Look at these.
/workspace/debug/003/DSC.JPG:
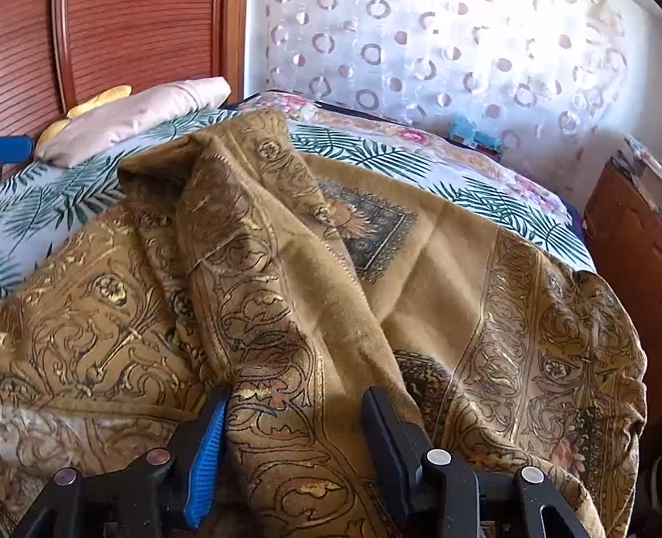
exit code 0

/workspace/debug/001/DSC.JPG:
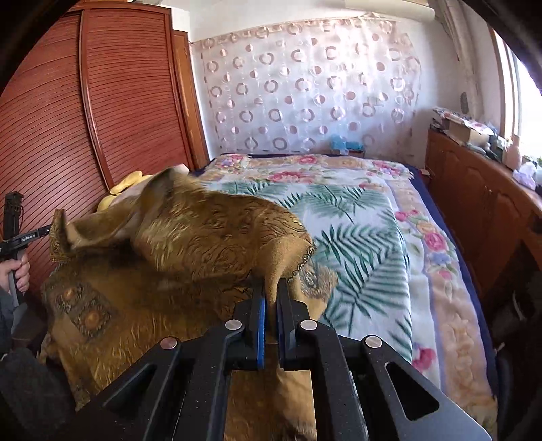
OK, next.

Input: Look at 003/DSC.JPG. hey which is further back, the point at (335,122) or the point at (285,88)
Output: the point at (285,88)
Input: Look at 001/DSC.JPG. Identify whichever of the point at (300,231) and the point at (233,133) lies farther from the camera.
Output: the point at (233,133)
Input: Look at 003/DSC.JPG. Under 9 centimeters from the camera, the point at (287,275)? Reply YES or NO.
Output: NO
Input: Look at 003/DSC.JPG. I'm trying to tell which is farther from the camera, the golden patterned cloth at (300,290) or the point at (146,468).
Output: the golden patterned cloth at (300,290)
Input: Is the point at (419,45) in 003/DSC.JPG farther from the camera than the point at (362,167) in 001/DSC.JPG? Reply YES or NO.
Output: YES
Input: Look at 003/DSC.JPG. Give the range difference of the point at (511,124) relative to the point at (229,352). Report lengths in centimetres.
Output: approx. 151.5 centimeters
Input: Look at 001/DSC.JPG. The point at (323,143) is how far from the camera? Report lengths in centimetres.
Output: approx. 195.1 centimeters
